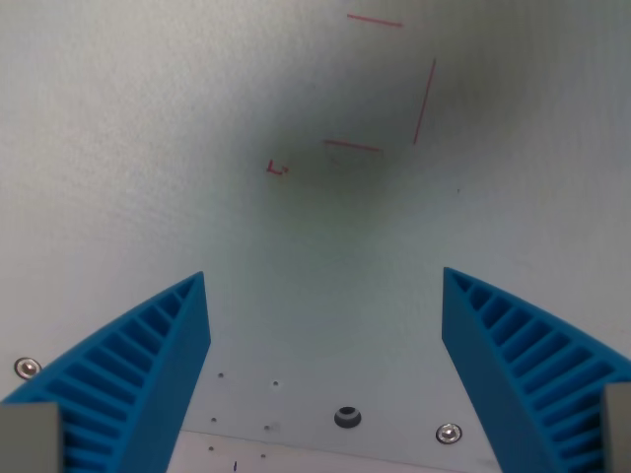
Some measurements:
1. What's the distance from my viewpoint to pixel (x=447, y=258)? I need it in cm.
35.9 cm
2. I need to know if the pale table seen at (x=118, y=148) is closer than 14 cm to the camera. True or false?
False
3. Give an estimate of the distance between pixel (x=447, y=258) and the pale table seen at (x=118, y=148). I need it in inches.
7.8 in
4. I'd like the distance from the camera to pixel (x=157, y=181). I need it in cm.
33.9 cm
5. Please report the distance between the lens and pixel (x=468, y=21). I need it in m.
0.306 m
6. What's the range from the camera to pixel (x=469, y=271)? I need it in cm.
36.3 cm
